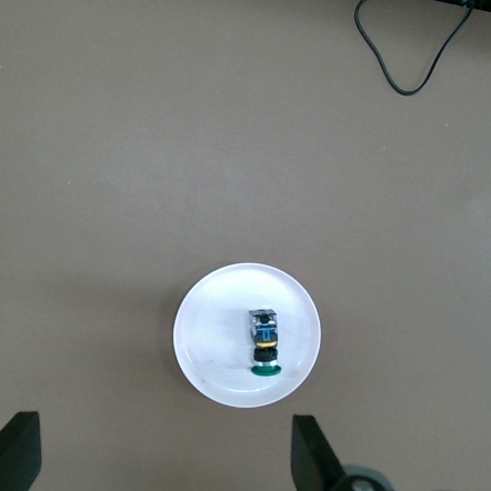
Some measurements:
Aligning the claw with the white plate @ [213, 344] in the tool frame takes 3.4 centimetres right and 8.3 centimetres down.
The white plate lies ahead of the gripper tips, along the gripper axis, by 38.0 centimetres.
